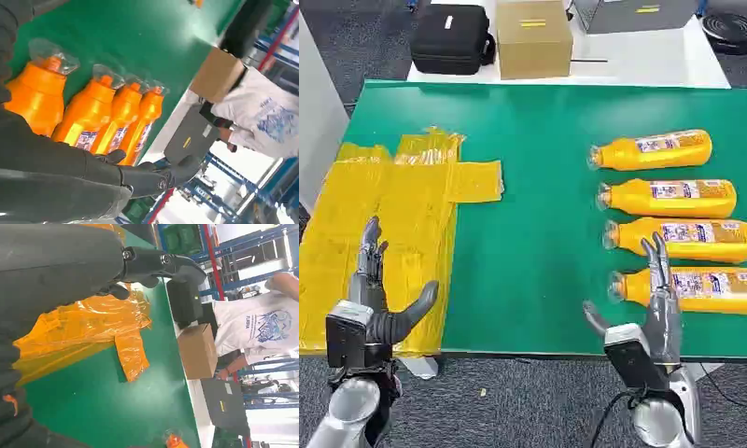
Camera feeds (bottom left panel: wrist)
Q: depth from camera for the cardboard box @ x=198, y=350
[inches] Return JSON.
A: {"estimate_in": 33.7}
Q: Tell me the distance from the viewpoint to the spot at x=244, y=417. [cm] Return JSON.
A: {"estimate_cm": 96.7}
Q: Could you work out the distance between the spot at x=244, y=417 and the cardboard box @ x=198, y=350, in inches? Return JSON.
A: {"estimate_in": 17.6}
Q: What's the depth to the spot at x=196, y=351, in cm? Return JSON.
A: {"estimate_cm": 85.8}
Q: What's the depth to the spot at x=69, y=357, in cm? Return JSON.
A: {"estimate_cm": 35.8}
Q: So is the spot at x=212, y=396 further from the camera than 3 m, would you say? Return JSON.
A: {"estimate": false}
